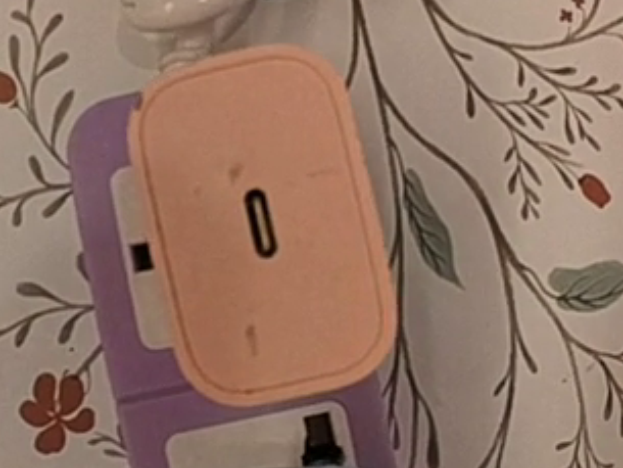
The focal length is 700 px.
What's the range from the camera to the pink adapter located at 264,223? 8.2 cm.
